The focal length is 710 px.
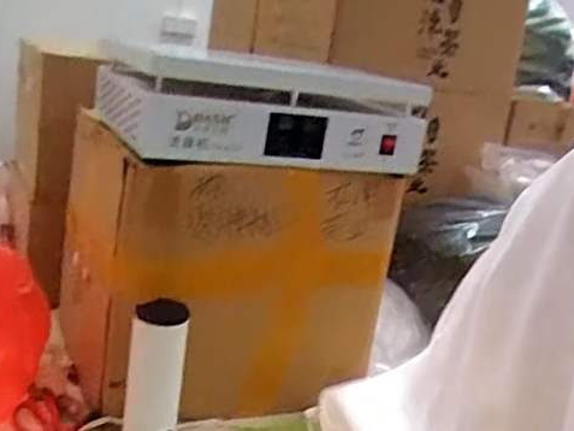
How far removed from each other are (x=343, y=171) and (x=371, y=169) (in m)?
0.05

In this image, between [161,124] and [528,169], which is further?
[528,169]

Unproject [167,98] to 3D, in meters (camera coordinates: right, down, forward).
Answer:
(-0.145, -0.143, 0.860)

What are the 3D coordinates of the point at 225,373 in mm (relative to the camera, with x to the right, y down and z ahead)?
(-89, 230, 1028)

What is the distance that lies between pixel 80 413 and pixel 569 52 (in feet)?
5.14

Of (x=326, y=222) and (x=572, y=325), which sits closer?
(x=572, y=325)

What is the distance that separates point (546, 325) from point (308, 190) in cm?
76.3

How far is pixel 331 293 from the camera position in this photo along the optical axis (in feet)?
3.54

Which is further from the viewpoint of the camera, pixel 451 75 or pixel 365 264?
pixel 451 75

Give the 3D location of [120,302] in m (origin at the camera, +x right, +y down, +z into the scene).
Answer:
(-0.216, 0.114, 0.917)

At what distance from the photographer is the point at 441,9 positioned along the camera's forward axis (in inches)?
61.40

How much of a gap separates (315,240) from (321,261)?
3.8cm

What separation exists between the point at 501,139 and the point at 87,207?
108.9 cm

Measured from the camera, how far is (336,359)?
1115 mm

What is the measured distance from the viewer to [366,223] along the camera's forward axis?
3.503ft

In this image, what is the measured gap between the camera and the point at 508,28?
1.68 m

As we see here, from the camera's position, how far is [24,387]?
3.285 ft

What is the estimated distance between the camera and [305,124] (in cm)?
97.0

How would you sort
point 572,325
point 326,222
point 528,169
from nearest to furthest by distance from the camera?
point 572,325 → point 326,222 → point 528,169

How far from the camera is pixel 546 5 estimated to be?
1.90 metres

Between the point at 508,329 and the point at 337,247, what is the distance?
2.647ft

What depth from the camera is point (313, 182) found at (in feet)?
3.25

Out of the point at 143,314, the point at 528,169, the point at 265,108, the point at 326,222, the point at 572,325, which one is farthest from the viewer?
the point at 528,169
